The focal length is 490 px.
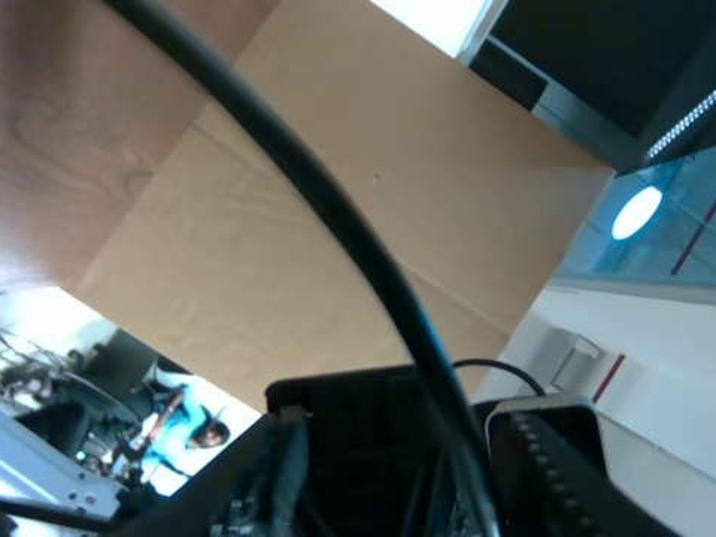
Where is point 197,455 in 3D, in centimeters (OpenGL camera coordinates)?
(-117.6, -138.4, -368.3)

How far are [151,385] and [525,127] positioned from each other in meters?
3.483

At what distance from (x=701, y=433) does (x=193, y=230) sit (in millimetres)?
2386

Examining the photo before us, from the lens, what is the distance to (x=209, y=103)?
97.4 centimetres

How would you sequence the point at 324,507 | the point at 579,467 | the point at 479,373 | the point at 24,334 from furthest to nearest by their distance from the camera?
1. the point at 24,334
2. the point at 479,373
3. the point at 324,507
4. the point at 579,467

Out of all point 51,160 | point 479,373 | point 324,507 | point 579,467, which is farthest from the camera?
point 479,373

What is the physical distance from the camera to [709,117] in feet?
7.901

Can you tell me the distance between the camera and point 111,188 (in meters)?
0.868

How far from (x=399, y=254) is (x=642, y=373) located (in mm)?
2300

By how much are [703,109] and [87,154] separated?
112.12 inches

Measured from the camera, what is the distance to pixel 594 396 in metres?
2.859

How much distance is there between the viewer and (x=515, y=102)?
37.75 inches

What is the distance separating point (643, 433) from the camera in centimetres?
246.1

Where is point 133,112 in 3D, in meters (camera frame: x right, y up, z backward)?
(-0.346, 0.242, -0.781)

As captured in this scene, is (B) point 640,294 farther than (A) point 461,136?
Yes

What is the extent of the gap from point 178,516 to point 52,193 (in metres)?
0.805

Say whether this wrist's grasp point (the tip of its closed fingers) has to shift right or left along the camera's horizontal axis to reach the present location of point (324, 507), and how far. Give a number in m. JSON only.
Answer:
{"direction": "left", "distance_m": 0.018}

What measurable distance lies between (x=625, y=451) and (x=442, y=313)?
228.7 cm

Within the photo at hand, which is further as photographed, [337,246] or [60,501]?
[337,246]

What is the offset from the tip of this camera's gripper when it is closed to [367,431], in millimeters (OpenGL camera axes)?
(-4, -26, -84)

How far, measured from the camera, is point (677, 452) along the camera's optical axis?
221.3 centimetres

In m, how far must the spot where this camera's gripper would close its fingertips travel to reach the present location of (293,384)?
0.105

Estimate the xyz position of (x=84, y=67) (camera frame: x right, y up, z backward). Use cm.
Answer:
(-33.9, 25.0, -63.0)

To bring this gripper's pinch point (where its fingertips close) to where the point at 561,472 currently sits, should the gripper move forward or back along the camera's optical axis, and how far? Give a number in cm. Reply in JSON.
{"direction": "back", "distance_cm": 3.0}

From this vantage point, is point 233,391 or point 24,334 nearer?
point 233,391

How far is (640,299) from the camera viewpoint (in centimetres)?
165.2

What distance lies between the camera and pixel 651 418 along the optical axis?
8.003 ft
